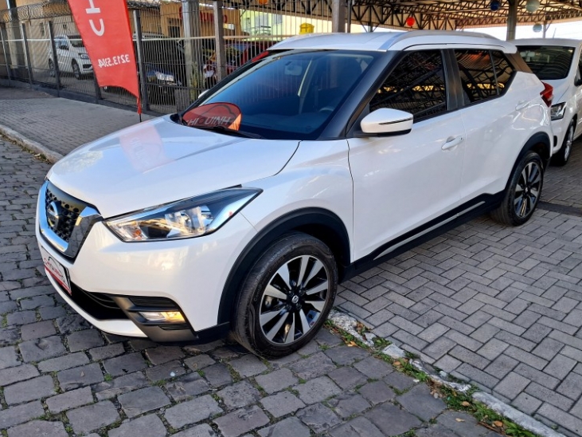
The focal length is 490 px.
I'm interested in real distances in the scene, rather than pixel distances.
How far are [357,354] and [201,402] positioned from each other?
38.7 inches

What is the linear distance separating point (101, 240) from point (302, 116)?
58.7 inches

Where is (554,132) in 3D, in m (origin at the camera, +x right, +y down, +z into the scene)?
(3.21, -1.04, 6.00)

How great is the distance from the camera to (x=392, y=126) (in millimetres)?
2956

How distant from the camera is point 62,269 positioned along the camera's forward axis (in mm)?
2734

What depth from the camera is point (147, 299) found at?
8.18 feet

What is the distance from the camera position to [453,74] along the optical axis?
382 centimetres

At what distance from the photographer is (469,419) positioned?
97.9 inches

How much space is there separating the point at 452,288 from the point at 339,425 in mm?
1749

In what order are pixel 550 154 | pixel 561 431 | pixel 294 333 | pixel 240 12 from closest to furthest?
pixel 561 431 < pixel 294 333 < pixel 550 154 < pixel 240 12

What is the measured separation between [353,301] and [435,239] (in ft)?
4.78

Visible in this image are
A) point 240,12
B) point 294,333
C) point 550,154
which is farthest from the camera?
point 240,12

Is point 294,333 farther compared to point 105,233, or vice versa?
point 294,333

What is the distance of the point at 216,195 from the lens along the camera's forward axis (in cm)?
251

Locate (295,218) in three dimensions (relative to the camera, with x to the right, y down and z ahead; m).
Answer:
(0.03, 0.00, 2.74)

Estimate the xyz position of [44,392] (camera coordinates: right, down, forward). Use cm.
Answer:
(-130, 92, 261)

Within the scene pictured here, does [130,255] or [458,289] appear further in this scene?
[458,289]

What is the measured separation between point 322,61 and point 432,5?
1270 inches

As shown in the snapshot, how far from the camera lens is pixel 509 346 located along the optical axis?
306 centimetres

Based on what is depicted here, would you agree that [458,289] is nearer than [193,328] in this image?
No

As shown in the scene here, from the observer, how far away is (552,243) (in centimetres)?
456

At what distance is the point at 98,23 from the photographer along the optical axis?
5869 millimetres

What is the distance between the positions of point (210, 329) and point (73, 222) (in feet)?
3.11
